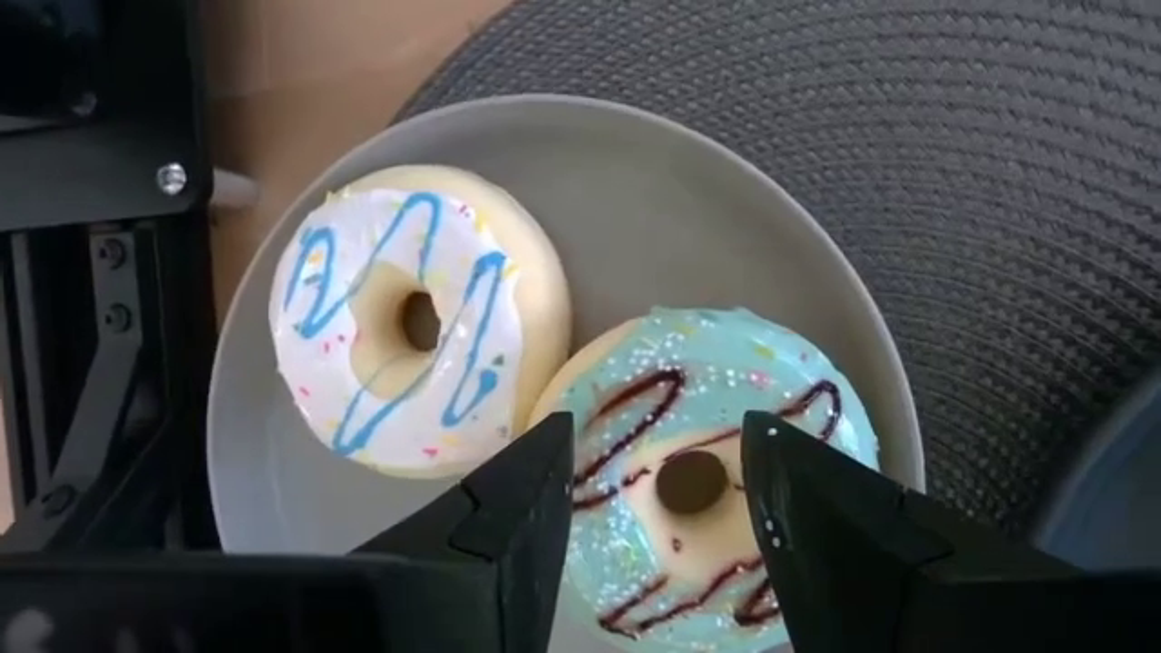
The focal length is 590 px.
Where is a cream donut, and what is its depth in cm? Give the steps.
Location: (418, 407)
Edge pixels: (338, 453), (494, 185)
Size in pixels = √((494 - 338)² + (453 - 185)²) = 310 px
True size ≈ 8.1 cm
Distance = focal length × true size / size in pixels = 590 × 8.1 / 310 = 15.4 cm
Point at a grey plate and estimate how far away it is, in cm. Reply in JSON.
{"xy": [679, 233], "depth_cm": 14.8}
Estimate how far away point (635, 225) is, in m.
0.151
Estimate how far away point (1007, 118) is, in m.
0.141
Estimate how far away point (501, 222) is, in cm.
14.4
